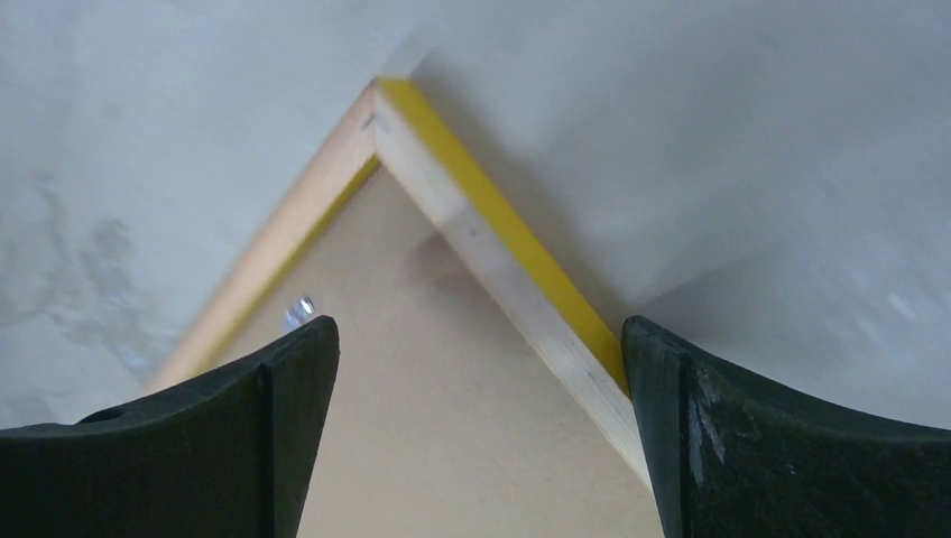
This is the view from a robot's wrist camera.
| fingertip distance (the hardboard backing) | 7 cm |
